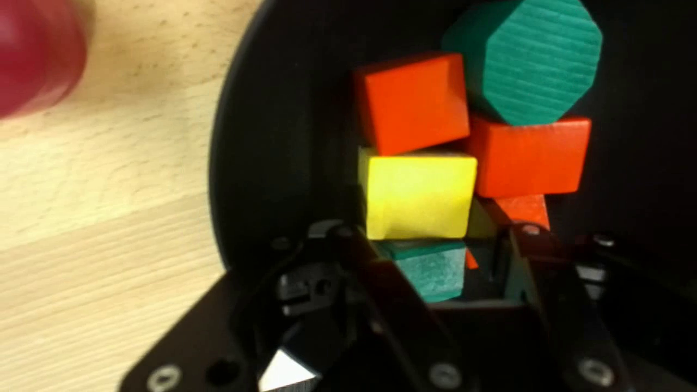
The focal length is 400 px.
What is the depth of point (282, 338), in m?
0.113
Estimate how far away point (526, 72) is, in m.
0.116
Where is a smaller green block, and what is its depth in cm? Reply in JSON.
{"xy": [433, 274], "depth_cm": 14.3}
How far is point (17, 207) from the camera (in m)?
0.166
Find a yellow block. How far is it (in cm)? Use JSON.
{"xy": [420, 196], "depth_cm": 13.8}
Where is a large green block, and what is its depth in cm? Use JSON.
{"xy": [537, 65], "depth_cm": 11.6}
